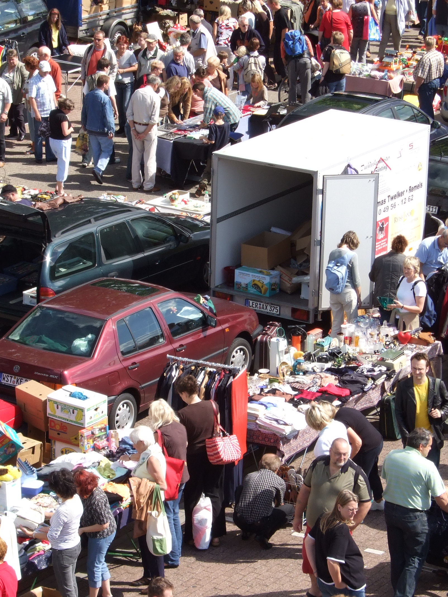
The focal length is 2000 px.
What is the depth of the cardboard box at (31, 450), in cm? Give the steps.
Opposite edges: (19, 433), (41, 465)
True size ≈ 37.5 cm
Size in pixels = sqrt((41 - 19)^2 + (465 - 433)^2) = 39 px
Depth = focal length * true size / size in pixels = 2000 * 37.5 / 39 = 1923.1 cm
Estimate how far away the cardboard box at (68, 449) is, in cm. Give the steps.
Opposite edges: (51, 449), (81, 449)
True size ≈ 28.8 cm
Size in pixels = 81 - 51 = 30 px
Depth = focal length * true size / size in pixels = 2000 * 28.8 / 30 = 1920.0 cm
